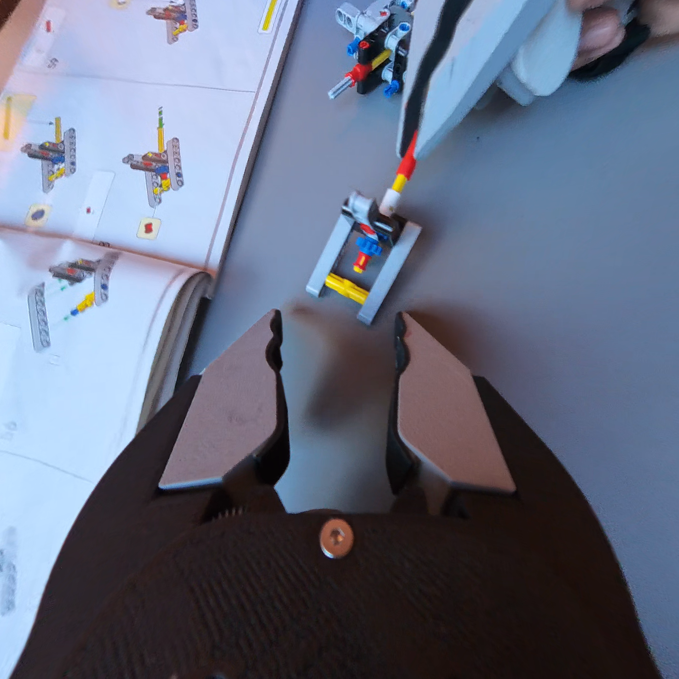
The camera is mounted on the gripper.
Pick the nearer of the surface at (x=5, y=115) and the surface at (x=657, y=535). Use a full sentence.
=> In the comparison between the surface at (x=5, y=115) and the surface at (x=657, y=535), the closer to the camera is the surface at (x=657, y=535).
What is the true 3D distance from the surface at (x=308, y=177) to the surface at (x=213, y=287)? Use a full sentence.
=> The distance separating the surface at (x=308, y=177) and the surface at (x=213, y=287) is roughly 8.9 cm.
How far away from the viewer does the surface at (x=467, y=384) sit? Use a full sentence.
=> Relative to the camera, the surface at (x=467, y=384) sits at a depth of 8.8 cm.
What's the z-distance of the surface at (x=213, y=287) from the camera? Use a full sentence.
=> Relative to the camera, the surface at (x=213, y=287) sits at a depth of 16.5 cm.
If I'm looking through this camera, how far away is the surface at (x=38, y=45)? Use a full sentence.
=> The estimated depth of the surface at (x=38, y=45) from the camera is 20.9 cm.
Compute the depth of the surface at (x=308, y=177) in camera coordinates. Use a full sentence.
=> The distance between the lens and the surface at (x=308, y=177) is 17.7 cm.
How far off is the surface at (x=644, y=106) from whoever took this picture? Use a full sentence.
=> Relative to the camera, the surface at (x=644, y=106) sits at a depth of 16.8 cm.
Judging from the image, how far is the surface at (x=38, y=45) from the surface at (x=657, y=535)? Use a full sentence.
=> The surface at (x=38, y=45) and the surface at (x=657, y=535) are 47.9 cm apart.
